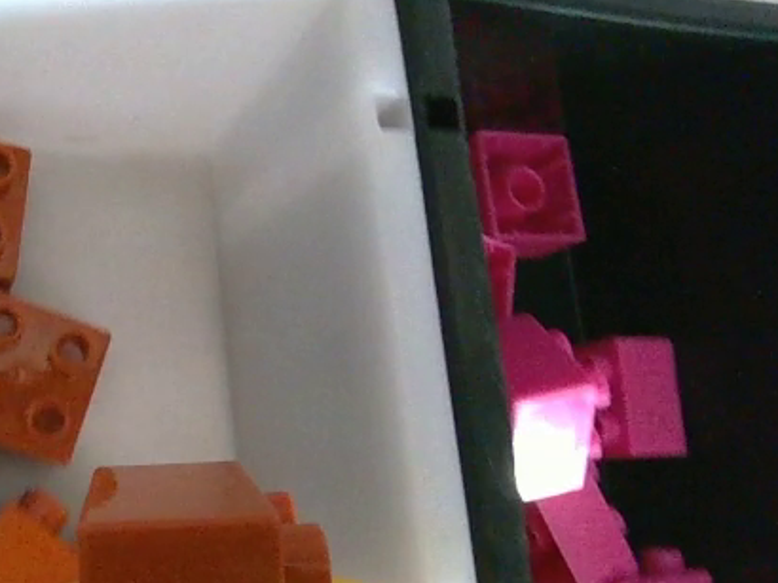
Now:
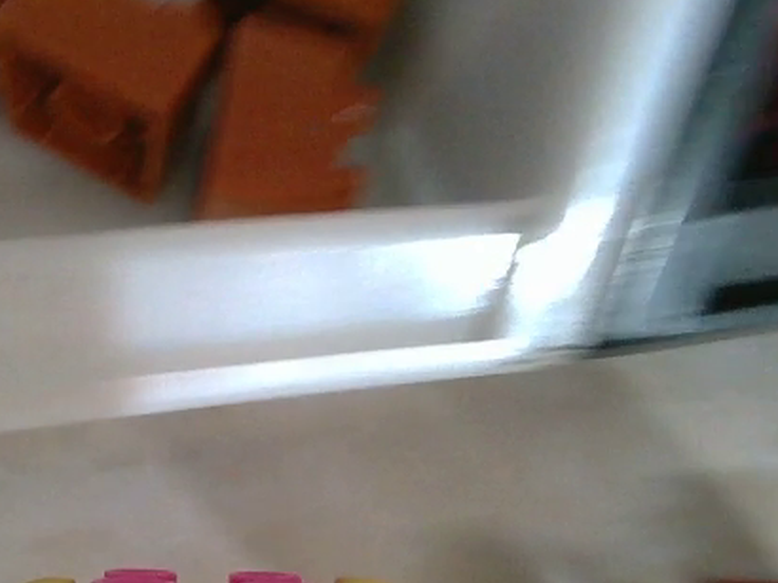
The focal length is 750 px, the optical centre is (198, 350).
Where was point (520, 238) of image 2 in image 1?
out of view
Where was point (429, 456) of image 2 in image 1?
out of view
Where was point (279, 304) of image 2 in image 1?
out of view
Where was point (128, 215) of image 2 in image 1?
out of view
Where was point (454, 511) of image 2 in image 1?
out of view
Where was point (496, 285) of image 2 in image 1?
out of view
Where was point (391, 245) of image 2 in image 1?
out of view
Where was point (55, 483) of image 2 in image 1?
out of view
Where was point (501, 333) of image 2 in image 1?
out of view
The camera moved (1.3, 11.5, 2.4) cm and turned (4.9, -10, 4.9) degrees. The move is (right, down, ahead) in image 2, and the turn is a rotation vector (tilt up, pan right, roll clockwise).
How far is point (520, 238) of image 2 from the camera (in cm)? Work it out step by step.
In image 1: out of view, so can't triangulate
Depth ≈ 10.4 cm
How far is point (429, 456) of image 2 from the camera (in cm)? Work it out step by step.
In image 1: out of view, so can't triangulate
Depth ≈ 14.2 cm
